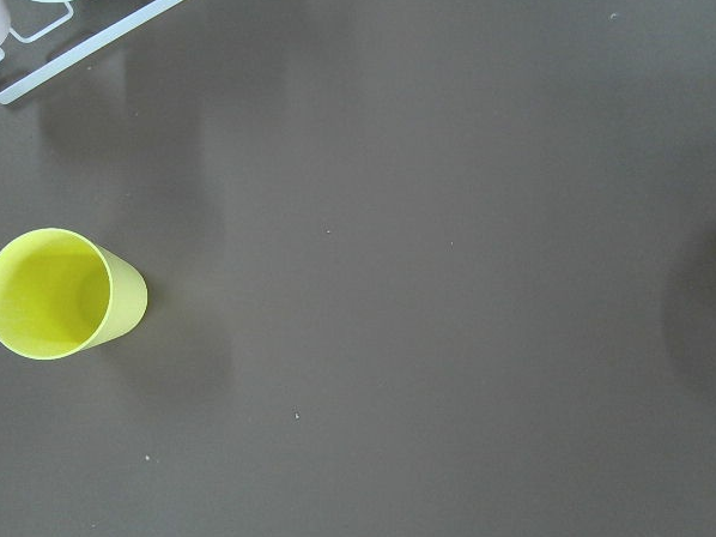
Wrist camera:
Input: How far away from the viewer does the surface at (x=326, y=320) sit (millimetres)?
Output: Around 402 mm.
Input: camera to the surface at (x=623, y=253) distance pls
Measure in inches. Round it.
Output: Around 16 in.
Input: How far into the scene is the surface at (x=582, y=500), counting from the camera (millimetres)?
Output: Around 390 mm.
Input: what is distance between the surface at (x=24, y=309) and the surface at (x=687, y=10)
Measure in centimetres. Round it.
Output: Around 52 cm.
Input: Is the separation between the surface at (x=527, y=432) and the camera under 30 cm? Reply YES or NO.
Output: NO.
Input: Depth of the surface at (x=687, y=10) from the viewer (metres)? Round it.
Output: Around 0.42 m.
